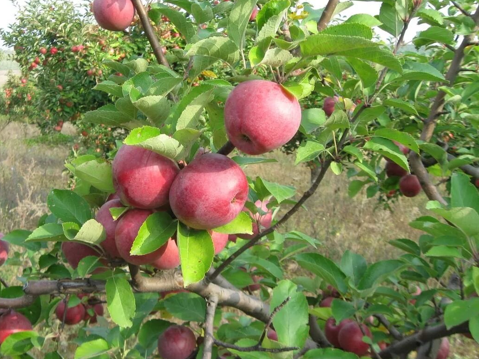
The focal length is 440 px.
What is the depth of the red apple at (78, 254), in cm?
76.9
